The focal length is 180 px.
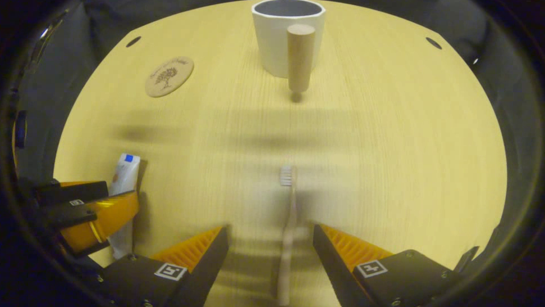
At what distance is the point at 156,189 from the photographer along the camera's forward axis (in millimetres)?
176

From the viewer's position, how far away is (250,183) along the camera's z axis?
0.574 feet

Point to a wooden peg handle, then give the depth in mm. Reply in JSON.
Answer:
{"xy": [300, 57], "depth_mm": 128}

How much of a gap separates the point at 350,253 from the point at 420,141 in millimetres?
185

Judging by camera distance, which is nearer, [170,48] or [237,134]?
[237,134]

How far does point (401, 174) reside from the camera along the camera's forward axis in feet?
0.541

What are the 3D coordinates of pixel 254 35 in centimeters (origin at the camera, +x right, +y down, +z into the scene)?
(-3.1, -23.1, 24.6)

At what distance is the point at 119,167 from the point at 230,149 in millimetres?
146

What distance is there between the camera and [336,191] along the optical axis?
6.57 inches

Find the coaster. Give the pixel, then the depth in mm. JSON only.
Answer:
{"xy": [169, 76], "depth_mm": 222}

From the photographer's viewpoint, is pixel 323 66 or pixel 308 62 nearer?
pixel 308 62

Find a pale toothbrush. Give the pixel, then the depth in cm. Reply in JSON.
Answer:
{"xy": [286, 231], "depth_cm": 15.6}

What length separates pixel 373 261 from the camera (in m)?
0.071

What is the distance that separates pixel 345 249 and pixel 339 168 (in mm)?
96

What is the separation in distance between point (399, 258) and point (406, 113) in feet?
0.672

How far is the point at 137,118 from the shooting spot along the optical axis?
0.206m

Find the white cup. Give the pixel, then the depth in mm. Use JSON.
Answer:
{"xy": [281, 35], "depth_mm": 141}

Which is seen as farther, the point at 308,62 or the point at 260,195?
the point at 260,195

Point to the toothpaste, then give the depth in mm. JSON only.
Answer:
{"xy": [126, 175], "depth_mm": 155}

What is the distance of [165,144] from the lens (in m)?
0.192

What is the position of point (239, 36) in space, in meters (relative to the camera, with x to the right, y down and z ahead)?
(-0.057, -0.231, 0.247)

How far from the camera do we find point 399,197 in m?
0.158
